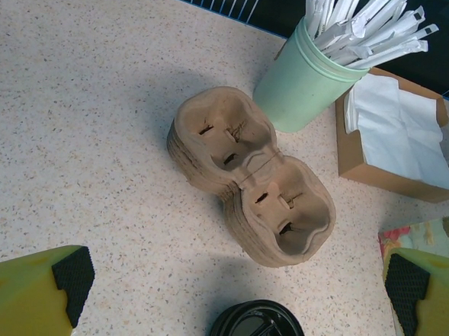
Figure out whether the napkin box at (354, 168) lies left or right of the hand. right
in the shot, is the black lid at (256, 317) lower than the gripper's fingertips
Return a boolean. true
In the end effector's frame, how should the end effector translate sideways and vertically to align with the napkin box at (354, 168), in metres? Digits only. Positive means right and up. 0.181, -0.154
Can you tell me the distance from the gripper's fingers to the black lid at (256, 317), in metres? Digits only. 0.248
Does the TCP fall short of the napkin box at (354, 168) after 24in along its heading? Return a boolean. false
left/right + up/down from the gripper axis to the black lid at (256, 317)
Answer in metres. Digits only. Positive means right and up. 0.022, -0.213
